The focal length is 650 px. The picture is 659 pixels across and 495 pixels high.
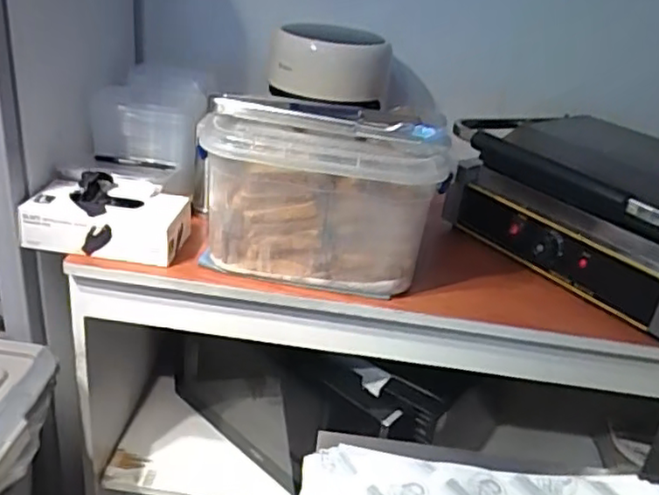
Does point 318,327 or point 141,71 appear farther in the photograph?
point 141,71

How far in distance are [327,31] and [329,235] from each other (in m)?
0.612

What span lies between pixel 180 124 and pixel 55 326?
1.199 ft

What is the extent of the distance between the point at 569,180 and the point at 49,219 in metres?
0.821

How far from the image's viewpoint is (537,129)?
3.792 ft

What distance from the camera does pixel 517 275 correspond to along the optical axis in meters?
1.006

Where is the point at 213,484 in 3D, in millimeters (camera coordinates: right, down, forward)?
(-204, 418, 1150)

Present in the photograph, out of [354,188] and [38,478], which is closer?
[354,188]

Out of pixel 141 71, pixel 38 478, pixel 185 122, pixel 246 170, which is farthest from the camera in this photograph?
pixel 141 71

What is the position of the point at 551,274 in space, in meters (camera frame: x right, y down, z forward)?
(0.335, 0.040, 0.985)

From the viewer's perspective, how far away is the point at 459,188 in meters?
1.115

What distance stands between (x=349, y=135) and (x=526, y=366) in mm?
416

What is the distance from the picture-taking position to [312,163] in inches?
32.41

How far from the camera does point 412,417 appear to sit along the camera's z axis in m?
1.004

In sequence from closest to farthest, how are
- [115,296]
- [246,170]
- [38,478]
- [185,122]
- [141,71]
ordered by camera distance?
1. [246,170]
2. [115,296]
3. [185,122]
4. [38,478]
5. [141,71]

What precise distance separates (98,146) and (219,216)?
1.080ft

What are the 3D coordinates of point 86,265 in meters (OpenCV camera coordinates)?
(-0.339, 0.025, 0.909)

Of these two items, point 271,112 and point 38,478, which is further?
point 38,478

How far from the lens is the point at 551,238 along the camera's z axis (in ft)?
3.222

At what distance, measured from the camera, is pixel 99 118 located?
1.073 meters

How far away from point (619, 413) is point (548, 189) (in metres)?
0.529

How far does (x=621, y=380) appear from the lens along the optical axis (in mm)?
921

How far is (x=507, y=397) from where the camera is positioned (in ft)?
4.416
